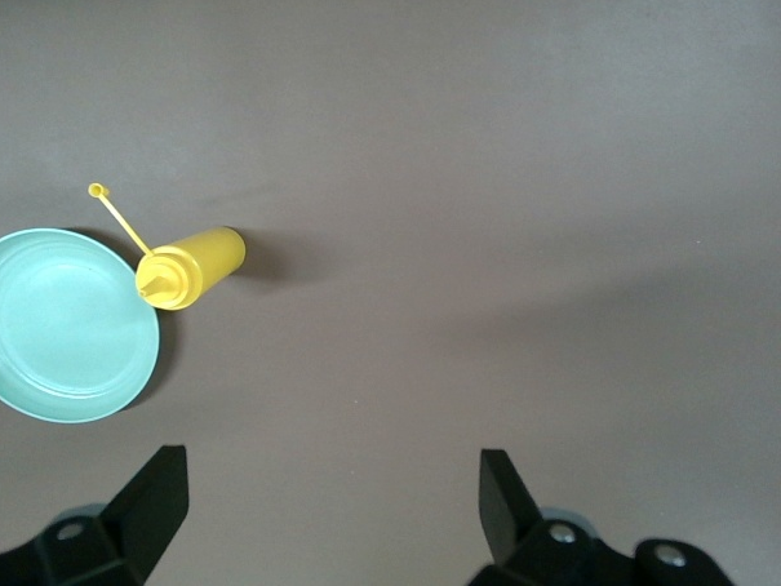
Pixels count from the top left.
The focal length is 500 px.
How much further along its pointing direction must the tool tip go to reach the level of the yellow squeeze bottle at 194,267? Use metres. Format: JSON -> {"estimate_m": 0.207}
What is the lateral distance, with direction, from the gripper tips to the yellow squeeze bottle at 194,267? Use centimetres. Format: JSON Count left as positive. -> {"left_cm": 11.6}
